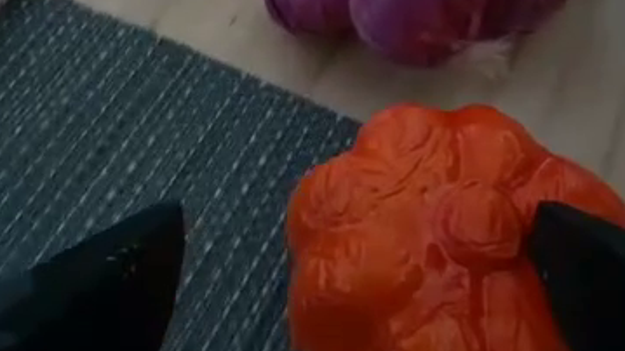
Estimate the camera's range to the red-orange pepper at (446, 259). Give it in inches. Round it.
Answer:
4 in
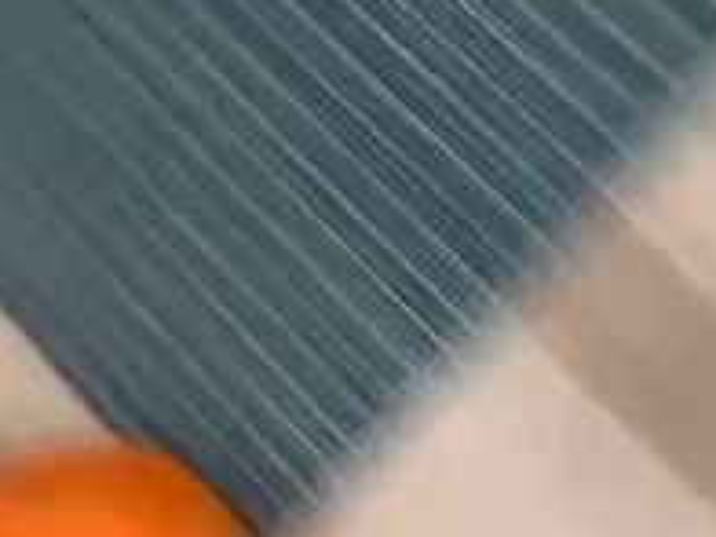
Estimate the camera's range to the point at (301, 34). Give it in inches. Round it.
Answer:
10 in
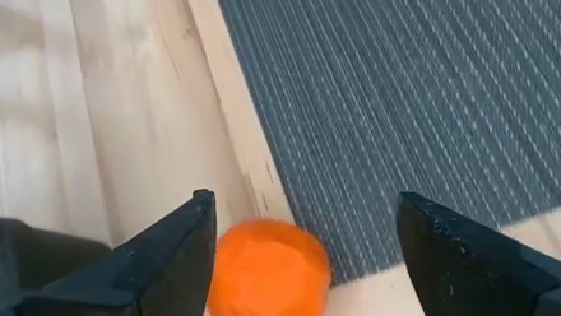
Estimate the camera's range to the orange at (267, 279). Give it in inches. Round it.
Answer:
9 in
